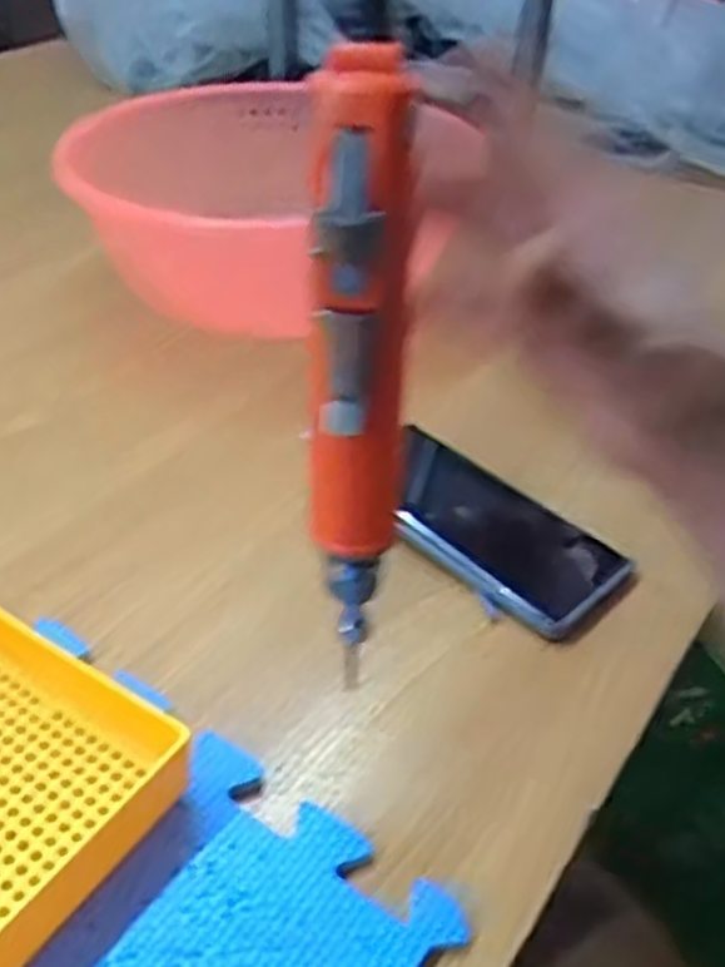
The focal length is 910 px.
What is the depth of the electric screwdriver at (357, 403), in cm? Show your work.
Edges: (353, 40), (353, 685)
True size across the line of sight: about 20.9 cm
Apparent size = 685 - 40 = 645 px
Depth = focal length * true size / apparent size = 910 * 20.9 / 645 = 29.5 cm
